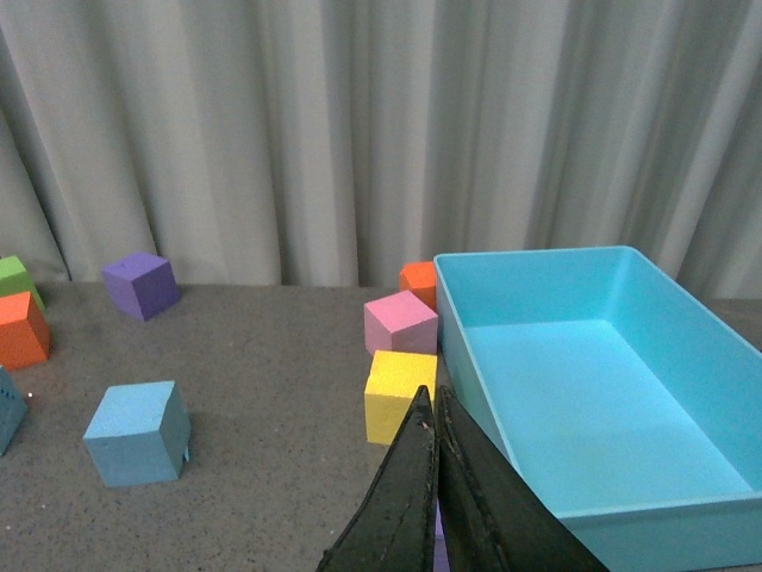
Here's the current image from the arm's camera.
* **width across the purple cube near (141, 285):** 8.0 centimetres
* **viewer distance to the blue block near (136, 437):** 36.6 centimetres
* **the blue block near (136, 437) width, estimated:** 8.5 centimetres
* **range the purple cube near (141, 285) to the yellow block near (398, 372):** 36.4 centimetres
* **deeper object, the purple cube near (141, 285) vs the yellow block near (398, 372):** the purple cube
